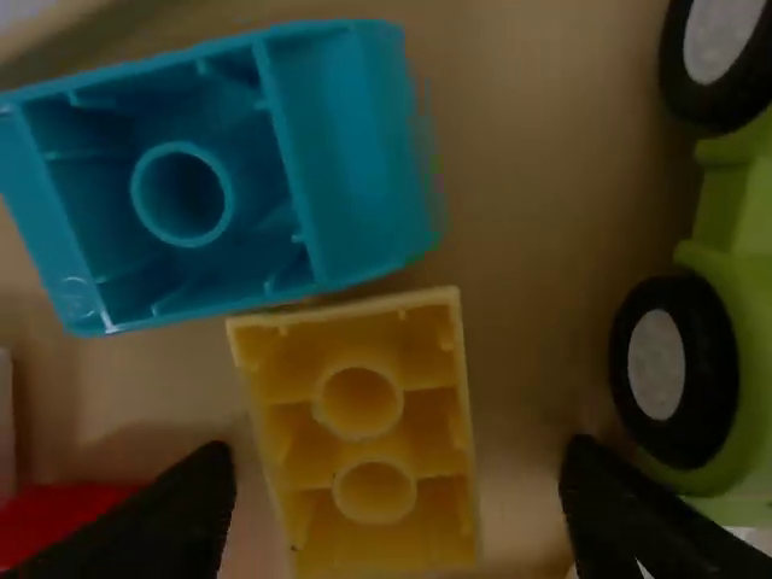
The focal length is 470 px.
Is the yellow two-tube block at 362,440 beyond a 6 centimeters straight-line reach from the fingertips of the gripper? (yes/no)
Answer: No
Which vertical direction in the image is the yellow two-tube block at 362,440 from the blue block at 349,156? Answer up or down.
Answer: Down
